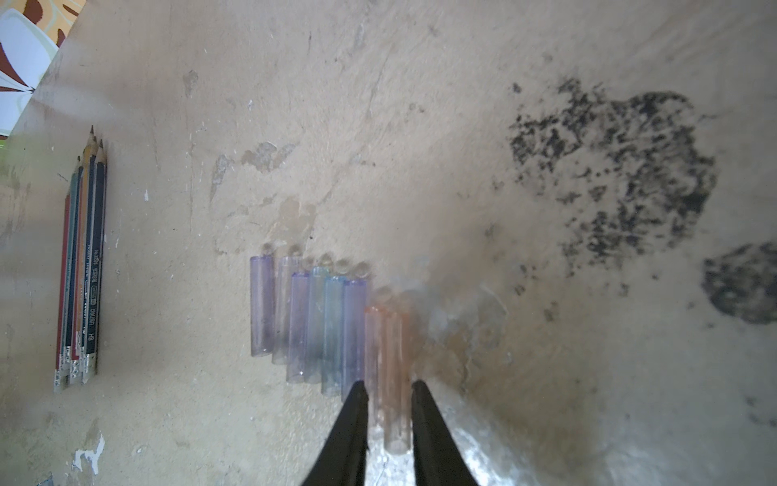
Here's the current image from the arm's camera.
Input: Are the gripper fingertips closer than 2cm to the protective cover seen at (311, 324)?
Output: No.
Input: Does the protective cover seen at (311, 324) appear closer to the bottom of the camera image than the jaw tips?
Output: No.
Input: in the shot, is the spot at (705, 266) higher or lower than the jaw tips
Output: Higher.
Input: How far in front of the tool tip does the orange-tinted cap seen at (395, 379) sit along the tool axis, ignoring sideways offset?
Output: Around 12mm.
